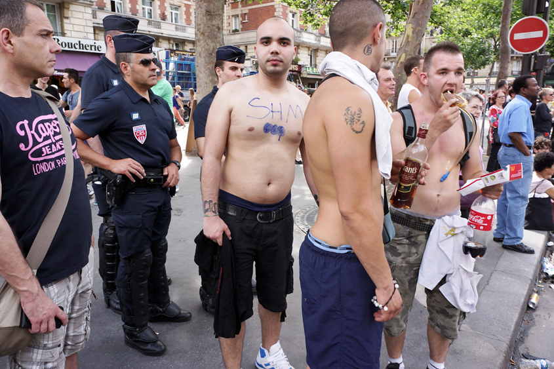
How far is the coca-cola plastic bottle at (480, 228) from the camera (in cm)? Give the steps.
Endpoints: (485, 197), (472, 257)
Actual span ≈ 40.0 cm
Apparent span = sqrt((485 - 472)^2 + (257 - 197)^2) = 61 px
Focal length ≈ 390 px
Depth = focal length * actual span / apparent span = 390 * 40.0 / 61 = 255.7 cm
